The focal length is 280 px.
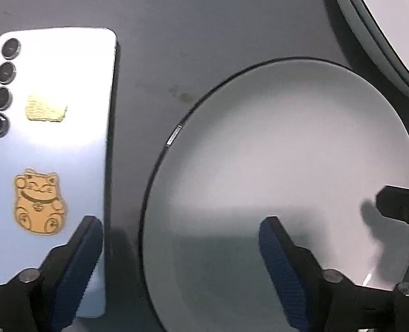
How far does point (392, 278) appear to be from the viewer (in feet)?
0.453

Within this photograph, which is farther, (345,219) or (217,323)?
(345,219)

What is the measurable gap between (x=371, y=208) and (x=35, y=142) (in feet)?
0.601

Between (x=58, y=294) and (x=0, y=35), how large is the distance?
5.32 inches

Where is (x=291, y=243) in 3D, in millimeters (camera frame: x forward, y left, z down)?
(90, -30, 26)

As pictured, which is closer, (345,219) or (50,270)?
(50,270)

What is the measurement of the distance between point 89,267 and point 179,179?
0.049 meters

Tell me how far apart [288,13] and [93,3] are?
0.114 metres

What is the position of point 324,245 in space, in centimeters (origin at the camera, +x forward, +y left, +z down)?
(14.2, -6.7, 4.4)

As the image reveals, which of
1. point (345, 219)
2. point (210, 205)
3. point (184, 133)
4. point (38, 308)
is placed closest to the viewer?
point (38, 308)

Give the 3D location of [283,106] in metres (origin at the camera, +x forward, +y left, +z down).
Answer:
(0.124, -0.037, -0.027)

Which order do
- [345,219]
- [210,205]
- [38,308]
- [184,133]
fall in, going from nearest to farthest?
[38,308] → [184,133] → [210,205] → [345,219]

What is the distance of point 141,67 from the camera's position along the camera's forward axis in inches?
5.05

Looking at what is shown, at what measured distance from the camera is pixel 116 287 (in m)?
0.124

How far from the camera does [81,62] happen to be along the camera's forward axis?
4.56 inches

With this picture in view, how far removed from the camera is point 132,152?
0.418 ft

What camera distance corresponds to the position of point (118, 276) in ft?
0.408

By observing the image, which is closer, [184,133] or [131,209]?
[184,133]

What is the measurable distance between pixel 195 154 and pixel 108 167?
4.3cm

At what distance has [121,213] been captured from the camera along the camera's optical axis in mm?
126

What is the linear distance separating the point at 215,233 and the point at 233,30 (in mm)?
106

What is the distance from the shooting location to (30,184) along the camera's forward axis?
0.110m

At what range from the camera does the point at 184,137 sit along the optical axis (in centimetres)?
10.4
